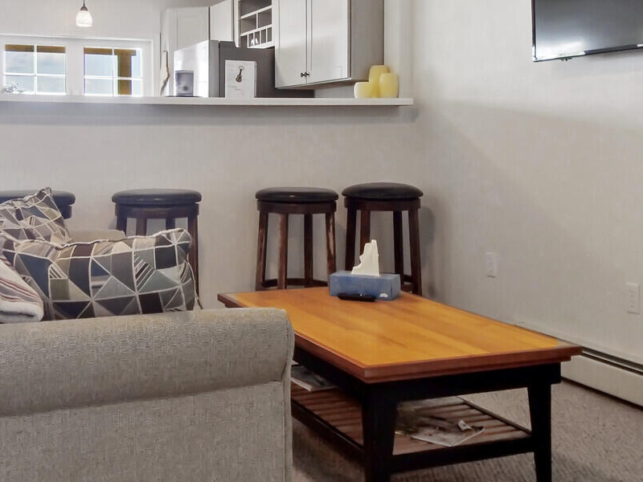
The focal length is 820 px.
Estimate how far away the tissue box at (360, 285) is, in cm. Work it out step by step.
Edge pixels: (328, 284), (400, 287)
Actual size ≈ 26.1 cm
Size in the image = √((400 − 328)² + (287 − 284)²) = 72 px
Depth = focal length × actual size / size in the image = 820 × 26.1 / 72 = 297.2 cm
